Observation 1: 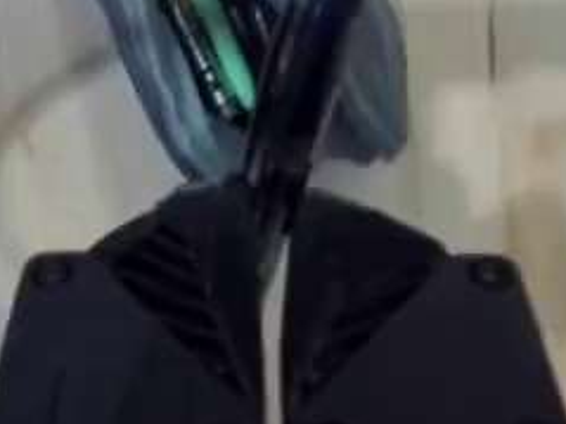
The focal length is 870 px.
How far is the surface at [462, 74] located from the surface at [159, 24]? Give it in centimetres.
14.3 centimetres

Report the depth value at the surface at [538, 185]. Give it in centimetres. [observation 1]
39.2 centimetres

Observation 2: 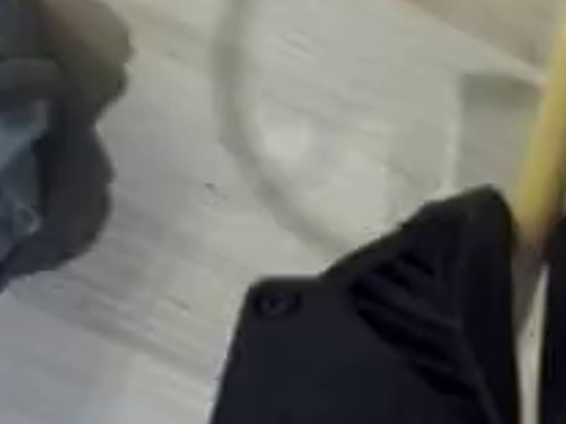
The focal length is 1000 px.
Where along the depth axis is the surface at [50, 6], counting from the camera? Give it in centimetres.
29.5 centimetres

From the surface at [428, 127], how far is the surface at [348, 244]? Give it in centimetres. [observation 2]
4.4 centimetres

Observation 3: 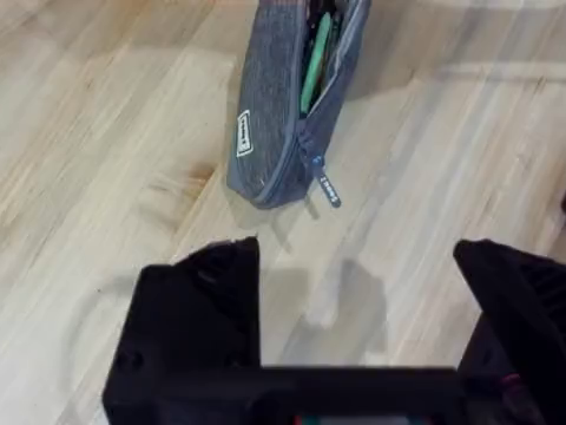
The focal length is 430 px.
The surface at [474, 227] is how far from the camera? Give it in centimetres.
43.4 centimetres

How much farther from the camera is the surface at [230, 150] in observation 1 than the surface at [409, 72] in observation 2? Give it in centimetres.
6.2 centimetres

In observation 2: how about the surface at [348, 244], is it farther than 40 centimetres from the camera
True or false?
false

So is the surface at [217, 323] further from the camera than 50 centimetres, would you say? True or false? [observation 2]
false

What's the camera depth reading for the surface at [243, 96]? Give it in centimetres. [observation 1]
35.0 centimetres

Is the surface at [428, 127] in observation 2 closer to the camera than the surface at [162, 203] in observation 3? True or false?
true

